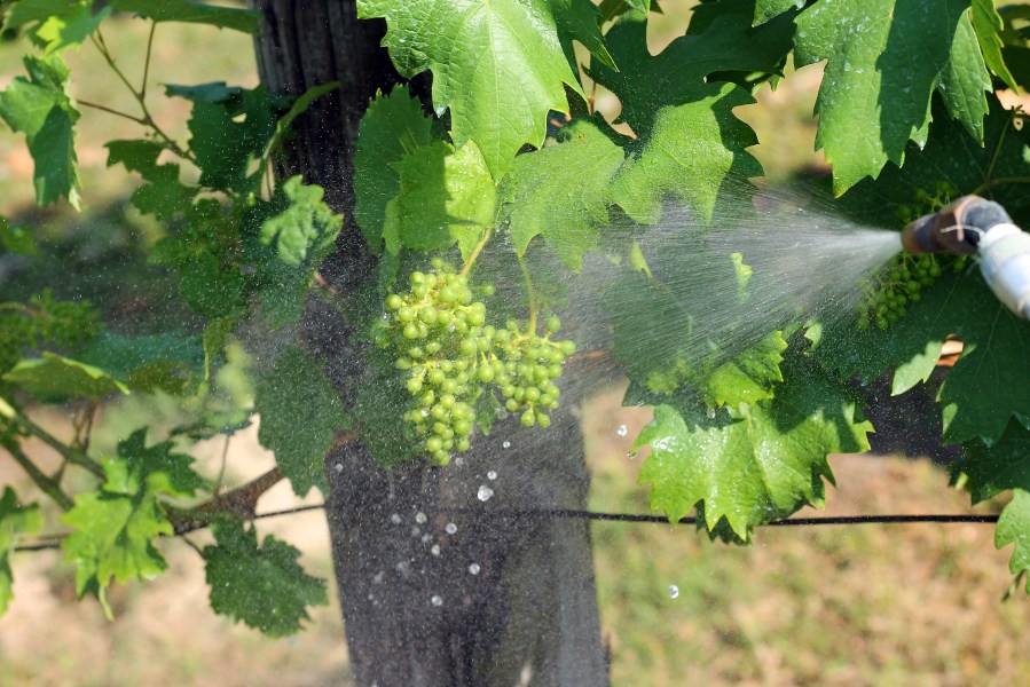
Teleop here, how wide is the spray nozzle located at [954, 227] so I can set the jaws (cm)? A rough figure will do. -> 3 cm.
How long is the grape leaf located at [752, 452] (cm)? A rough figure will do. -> 14 cm.
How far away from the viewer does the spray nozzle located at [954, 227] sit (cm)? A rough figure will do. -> 74 cm.
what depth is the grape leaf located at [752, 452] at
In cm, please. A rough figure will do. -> 85 cm.
